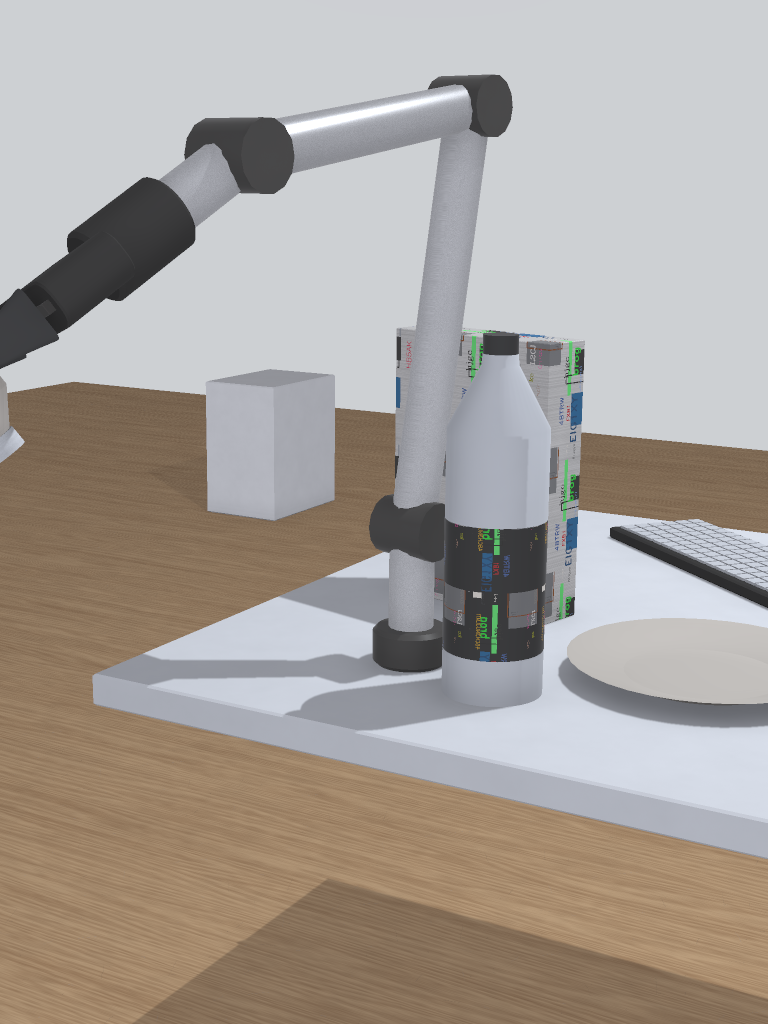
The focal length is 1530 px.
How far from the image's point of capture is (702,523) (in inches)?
74.80

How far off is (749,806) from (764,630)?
1.267 ft

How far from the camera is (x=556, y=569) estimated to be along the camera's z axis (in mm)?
1528

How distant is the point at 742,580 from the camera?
64.91 inches

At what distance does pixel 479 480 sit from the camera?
1.25m

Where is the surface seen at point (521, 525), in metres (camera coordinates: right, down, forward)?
(0.114, 0.011, 1.264)

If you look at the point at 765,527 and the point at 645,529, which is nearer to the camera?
the point at 645,529

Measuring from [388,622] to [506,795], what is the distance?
10.90 inches

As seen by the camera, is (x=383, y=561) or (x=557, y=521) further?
(x=383, y=561)

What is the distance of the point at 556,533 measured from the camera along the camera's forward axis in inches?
59.76

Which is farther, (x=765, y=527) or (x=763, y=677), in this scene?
(x=765, y=527)

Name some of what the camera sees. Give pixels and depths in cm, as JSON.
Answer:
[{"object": "plate", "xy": [678, 659], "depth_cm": 141.3}]

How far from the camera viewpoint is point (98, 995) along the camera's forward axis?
2.05 m

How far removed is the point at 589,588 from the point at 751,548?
23.6 cm

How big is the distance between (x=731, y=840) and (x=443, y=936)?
119.9cm

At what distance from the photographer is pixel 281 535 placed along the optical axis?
15.117ft

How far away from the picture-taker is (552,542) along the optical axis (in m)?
1.51

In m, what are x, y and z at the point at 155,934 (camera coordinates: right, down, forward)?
(-0.331, 0.612, 2.213)
